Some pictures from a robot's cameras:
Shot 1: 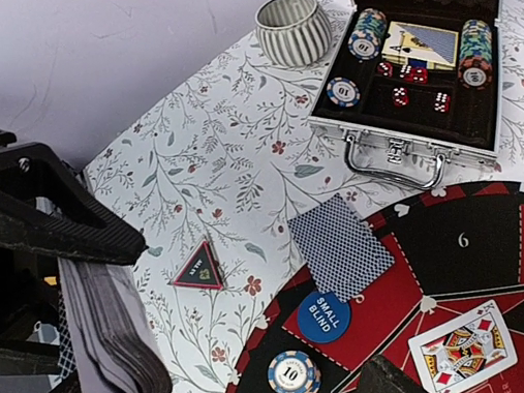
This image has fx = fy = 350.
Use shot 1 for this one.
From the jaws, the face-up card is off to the right as seen in the photo.
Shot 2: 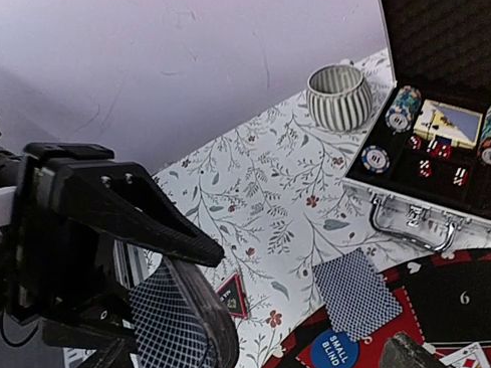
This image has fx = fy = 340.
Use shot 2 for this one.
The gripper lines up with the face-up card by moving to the right.
